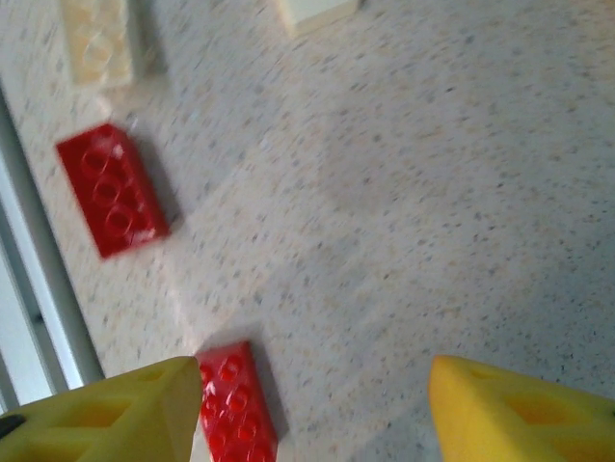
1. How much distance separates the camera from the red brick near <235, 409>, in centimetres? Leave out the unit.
19.1
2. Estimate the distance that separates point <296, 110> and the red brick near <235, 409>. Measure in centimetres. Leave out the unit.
16.1
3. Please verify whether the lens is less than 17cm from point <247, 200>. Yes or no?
No
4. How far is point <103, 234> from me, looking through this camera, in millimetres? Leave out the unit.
188
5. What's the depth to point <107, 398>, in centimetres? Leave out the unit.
7.0
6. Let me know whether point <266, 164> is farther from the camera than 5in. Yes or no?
Yes
